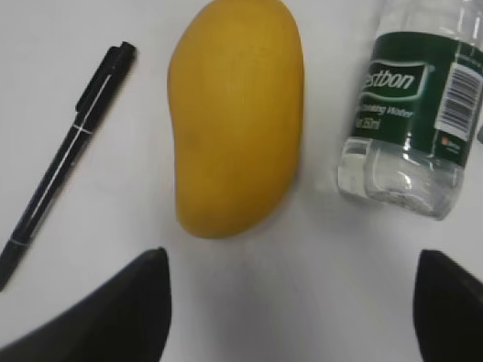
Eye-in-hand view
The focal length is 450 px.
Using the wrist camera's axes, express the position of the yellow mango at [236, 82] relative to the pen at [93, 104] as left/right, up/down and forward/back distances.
right 7.5 cm, up 0.5 cm, back 3.7 cm

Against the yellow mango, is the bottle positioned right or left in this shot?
right

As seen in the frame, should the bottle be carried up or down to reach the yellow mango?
up

